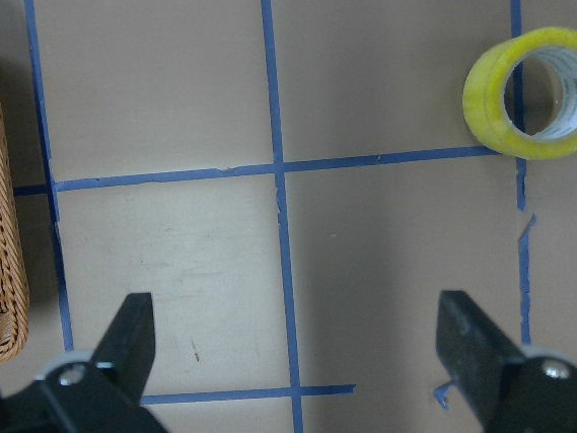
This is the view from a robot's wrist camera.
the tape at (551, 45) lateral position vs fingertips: right: 9.2 inches
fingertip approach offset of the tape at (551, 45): 11.1 inches
